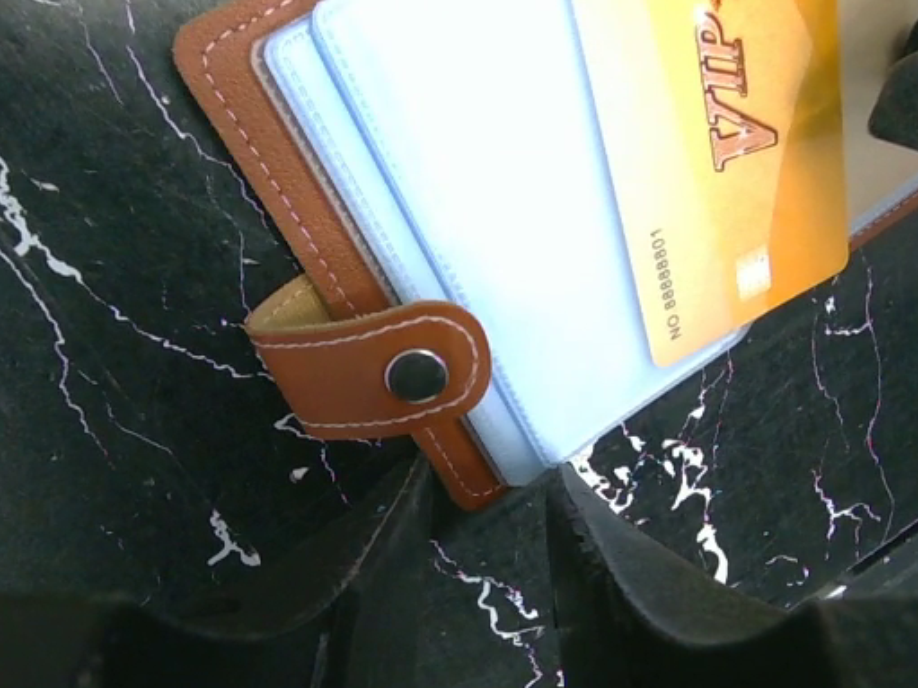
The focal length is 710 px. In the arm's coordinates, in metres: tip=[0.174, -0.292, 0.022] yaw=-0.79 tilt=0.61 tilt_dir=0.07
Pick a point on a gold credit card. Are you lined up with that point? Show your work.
Gold credit card: pixel (708, 47)
Spot straight below the gripper: (484, 479)
Gap right in the picture ≈ 0.040 m
Gap up in the picture ≈ 0.083 m
Picture right, in the arm's axes = (cos(yaw), sin(yaw)) = (cos(-0.79), sin(-0.79)) = (0.704, -0.710)
Picture up, in the arm's axes = (-sin(yaw), cos(yaw)) = (0.710, 0.704)
Move = gap right * picture right + gap up * picture up = 0.040 * (0.704, -0.710) + 0.083 * (0.710, 0.704) = (0.087, 0.030) m
Target = tip + move = (0.174, -0.292) + (0.087, 0.030) = (0.261, -0.262) m
Length of the move = sqrt(0.087^2 + 0.030^2) = 0.092 m
Lined up (within 0.02 m)? 0.092 >= 0.02, so no
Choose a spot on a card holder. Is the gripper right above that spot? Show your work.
Card holder: pixel (329, 331)
Spot straight below the gripper: (484, 479)
Gap right in the picture ≈ -0.031 m
Gap up in the picture ≈ 0.042 m
Picture right, in the arm's axes = (cos(yaw), sin(yaw)) = (cos(-0.79), sin(-0.79)) = (0.704, -0.710)
Picture up, in the arm's axes = (-sin(yaw), cos(yaw)) = (0.710, 0.704)
Move = gap right * picture right + gap up * picture up = -0.031 * (0.704, -0.710) + 0.042 * (0.710, 0.704) = (0.008, 0.052) m
Target = tip + move = (0.174, -0.292) + (0.008, 0.052) = (0.182, -0.240) m
Length of the move = sqrt(0.008^2 + 0.052^2) = 0.053 m
Lined up (within 0.02 m)? 0.053 >= 0.02, so no
